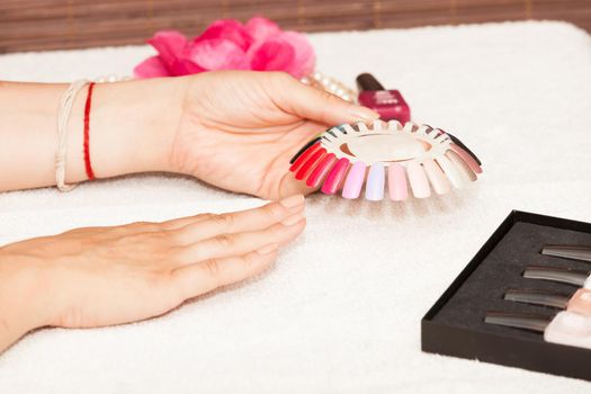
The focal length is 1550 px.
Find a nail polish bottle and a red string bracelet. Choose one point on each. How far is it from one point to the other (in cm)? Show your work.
Nail polish bottle: at (382, 99), depth ≈ 101.5 cm
Red string bracelet: at (88, 133), depth ≈ 98.6 cm
Difference in the image plane ≈ 19.0 cm
Depth difference = 101.5 - 98.6 = 2.9 cm
Total distance = √(difference in the image plane² + depth difference²) = √(19.0² + 2.9²) = 19.2 cm
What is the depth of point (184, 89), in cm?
98.8
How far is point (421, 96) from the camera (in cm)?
107.3
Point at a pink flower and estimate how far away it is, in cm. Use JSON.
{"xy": [229, 51], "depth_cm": 102.9}
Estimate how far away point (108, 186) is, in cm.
98.4
